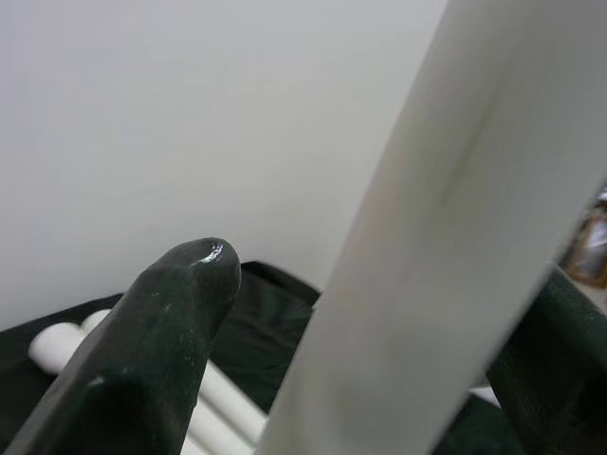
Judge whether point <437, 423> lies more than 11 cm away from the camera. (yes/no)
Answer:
No
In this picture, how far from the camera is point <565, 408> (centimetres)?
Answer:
Approximately 6.1 cm
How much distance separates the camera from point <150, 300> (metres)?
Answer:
Approximately 0.064 m
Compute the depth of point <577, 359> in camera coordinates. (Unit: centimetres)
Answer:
Approximately 5.9 cm
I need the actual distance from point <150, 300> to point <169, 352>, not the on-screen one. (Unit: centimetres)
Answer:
Approximately 0.9 cm
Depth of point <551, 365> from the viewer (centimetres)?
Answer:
Approximately 6.3 cm
